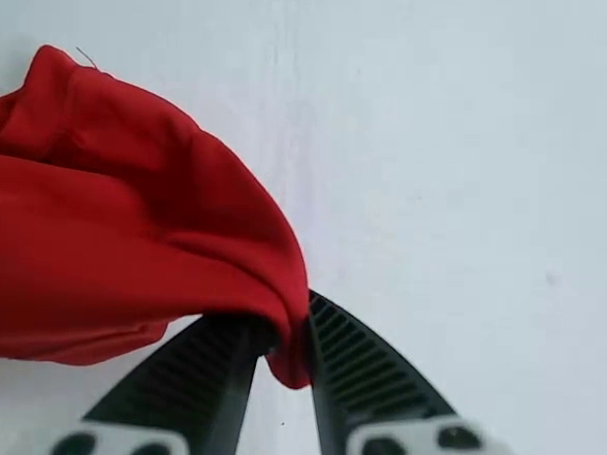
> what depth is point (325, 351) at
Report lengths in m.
around 0.106 m
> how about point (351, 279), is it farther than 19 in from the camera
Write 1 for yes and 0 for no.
0
